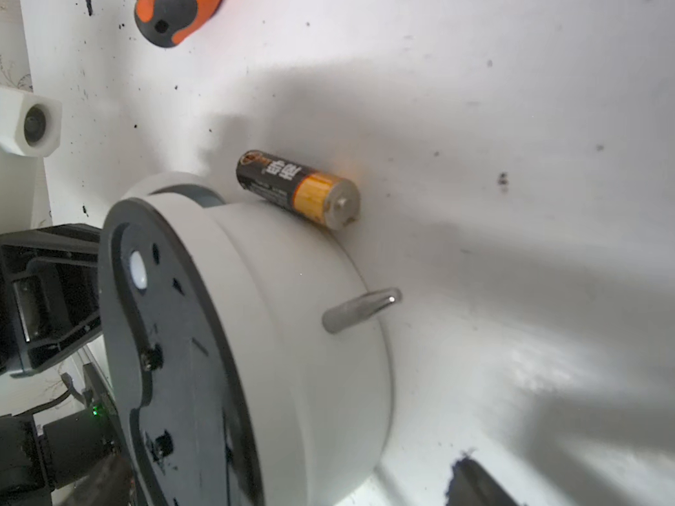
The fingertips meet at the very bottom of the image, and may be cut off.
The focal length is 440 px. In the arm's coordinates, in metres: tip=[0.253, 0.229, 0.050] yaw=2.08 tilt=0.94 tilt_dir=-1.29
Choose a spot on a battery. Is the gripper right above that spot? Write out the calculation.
Battery: pixel (296, 189)
Spot straight below the gripper: (416, 399)
Gap right in the picture ≈ -0.039 m
Gap up in the picture ≈ 0.051 m
Picture right, in the arm's axes = (cos(yaw), sin(yaw)) = (cos(2.08), sin(2.08)) = (-0.487, 0.873)
Picture up, in the arm's axes = (-sin(yaw), cos(yaw)) = (-0.873, -0.487)
Move = gap right * picture right + gap up * picture up = -0.039 * (-0.487, 0.873) + 0.051 * (-0.873, -0.487) = (-0.026, -0.059) m
New position = tip + move = (0.253, 0.229) + (-0.026, -0.059) = (0.227, 0.170) m
Length of the move = sqrt((-0.026)^2 + (-0.059)^2) = 0.064 m
Lined up (within 0.02 m)? 0.064 >= 0.02, so no
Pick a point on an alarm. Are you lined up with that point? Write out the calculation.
Alarm: pixel (245, 388)
Spot straight below the gripper: (416, 399)
Gap right in the picture ≈ -0.013 m
Gap up in the picture ≈ 0.015 m
Picture right, in the arm's axes = (cos(yaw), sin(yaw)) = (cos(2.08), sin(2.08)) = (-0.487, 0.873)
Picture up, in the arm's axes = (-sin(yaw), cos(yaw)) = (-0.873, -0.487)
Move = gap right * picture right + gap up * picture up = -0.013 * (-0.487, 0.873) + 0.015 * (-0.873, -0.487) = (-0.007, -0.019) m
New position = tip + move = (0.253, 0.229) + (-0.007, -0.019) = (0.246, 0.210) m
Length of the move = sqrt((-0.007)^2 + (-0.019)^2) = 0.02025 m
Lined up (within 0.02 m)? 0.02025 >= 0.02, so no
